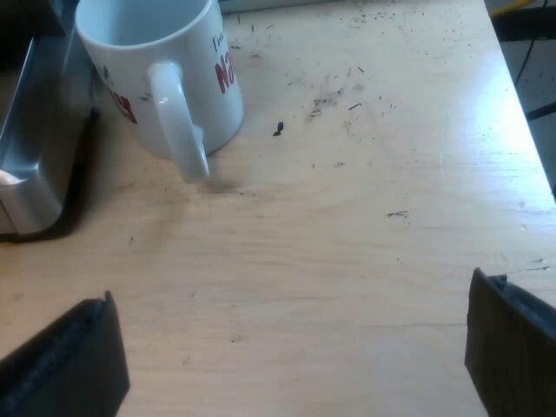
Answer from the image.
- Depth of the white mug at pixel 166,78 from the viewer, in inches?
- Its depth is about 11.1 in.
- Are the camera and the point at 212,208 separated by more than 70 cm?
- no
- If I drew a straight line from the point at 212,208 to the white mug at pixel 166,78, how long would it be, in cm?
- About 9.1 cm apart.
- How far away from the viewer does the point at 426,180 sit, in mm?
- Somewhere near 332 mm.
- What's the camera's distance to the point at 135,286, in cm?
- 31.4 cm from the camera.
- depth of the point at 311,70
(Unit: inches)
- Roughly 15.7 in.
